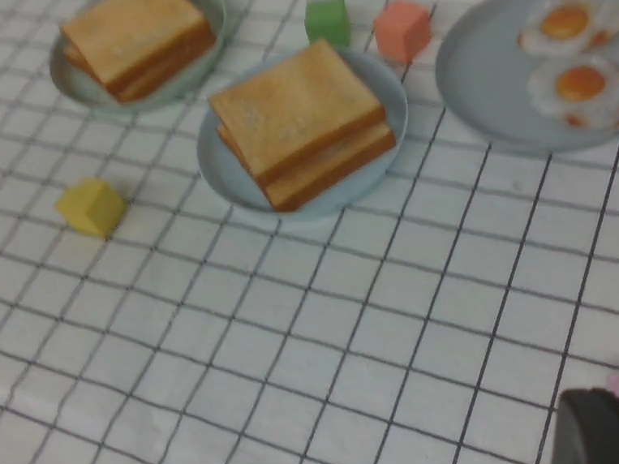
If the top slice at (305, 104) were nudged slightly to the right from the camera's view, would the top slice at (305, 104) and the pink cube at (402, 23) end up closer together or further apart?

closer together

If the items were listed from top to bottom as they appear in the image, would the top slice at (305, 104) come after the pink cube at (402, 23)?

yes

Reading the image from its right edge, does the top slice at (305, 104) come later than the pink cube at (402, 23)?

yes

